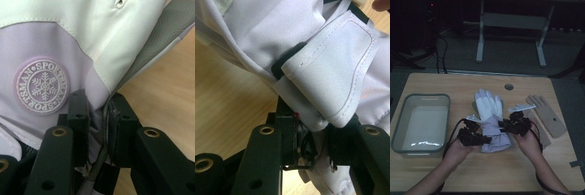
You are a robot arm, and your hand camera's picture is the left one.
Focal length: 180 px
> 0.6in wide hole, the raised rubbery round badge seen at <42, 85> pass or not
No.
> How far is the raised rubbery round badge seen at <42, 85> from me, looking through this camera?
Approximately 3.5in.
